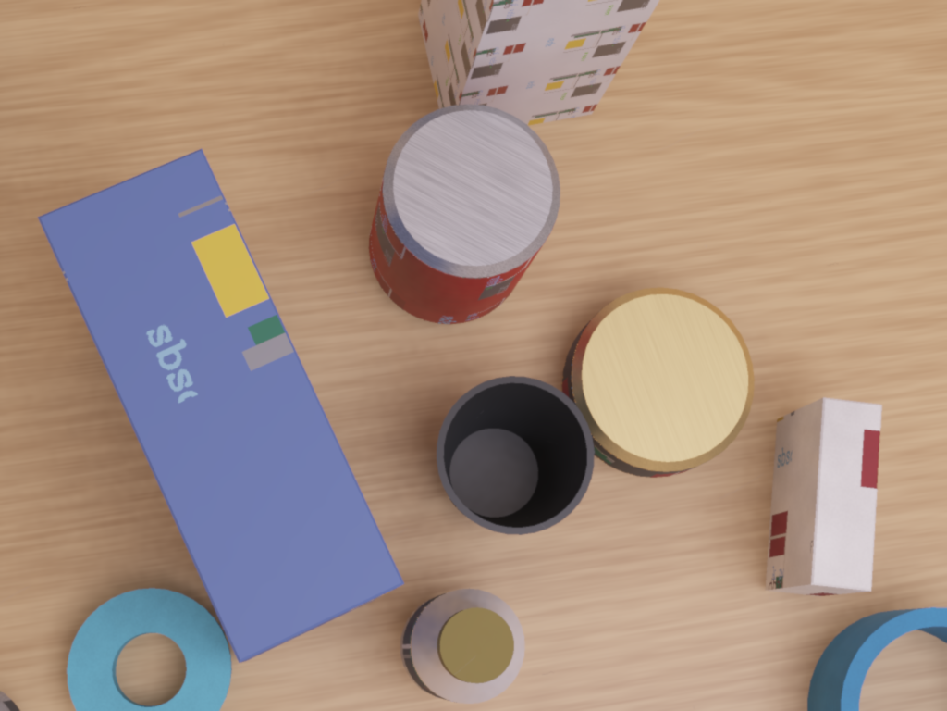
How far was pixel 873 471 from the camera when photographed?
0.747 metres

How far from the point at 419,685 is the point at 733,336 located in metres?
0.212

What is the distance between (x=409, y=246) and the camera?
704 millimetres

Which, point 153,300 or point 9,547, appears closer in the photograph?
point 153,300

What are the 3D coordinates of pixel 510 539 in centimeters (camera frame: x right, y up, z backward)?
(1.7, -8.5, -79.6)

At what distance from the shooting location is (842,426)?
749mm

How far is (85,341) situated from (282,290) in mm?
93

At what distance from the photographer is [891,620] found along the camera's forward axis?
0.761 metres

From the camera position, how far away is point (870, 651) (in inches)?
29.82

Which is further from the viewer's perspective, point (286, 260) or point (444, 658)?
point (286, 260)

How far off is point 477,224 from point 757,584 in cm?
23.0

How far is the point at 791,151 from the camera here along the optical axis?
84.4 centimetres

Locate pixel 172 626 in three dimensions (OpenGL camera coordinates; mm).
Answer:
(-132, -118, -753)

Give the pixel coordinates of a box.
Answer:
(221,405)

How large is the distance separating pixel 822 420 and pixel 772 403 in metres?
0.073

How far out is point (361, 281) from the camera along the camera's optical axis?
0.808 metres

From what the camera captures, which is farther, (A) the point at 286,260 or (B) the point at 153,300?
(A) the point at 286,260

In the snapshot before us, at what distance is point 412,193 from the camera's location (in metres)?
0.705

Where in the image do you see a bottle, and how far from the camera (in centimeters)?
[462, 646], 68.8 centimeters
